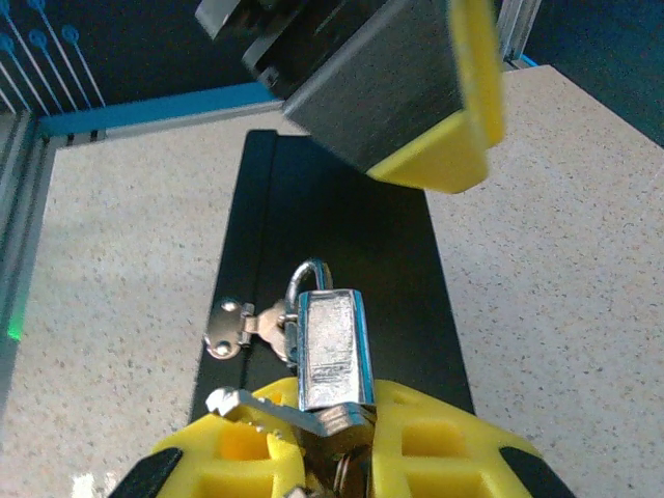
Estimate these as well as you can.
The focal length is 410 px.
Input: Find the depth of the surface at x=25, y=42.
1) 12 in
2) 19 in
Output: 2) 19 in
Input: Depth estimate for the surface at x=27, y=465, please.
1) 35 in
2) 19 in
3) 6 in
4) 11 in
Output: 4) 11 in
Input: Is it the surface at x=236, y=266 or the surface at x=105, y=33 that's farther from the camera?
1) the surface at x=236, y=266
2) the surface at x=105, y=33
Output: 2) the surface at x=105, y=33
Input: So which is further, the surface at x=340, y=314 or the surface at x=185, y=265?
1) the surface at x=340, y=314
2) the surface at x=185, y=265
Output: 2) the surface at x=185, y=265
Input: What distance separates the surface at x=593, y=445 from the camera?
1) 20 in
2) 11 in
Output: 2) 11 in
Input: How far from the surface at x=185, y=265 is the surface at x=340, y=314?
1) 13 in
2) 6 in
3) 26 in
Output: 1) 13 in
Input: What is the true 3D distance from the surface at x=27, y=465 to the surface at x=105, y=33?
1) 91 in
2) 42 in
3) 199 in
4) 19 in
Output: 4) 19 in
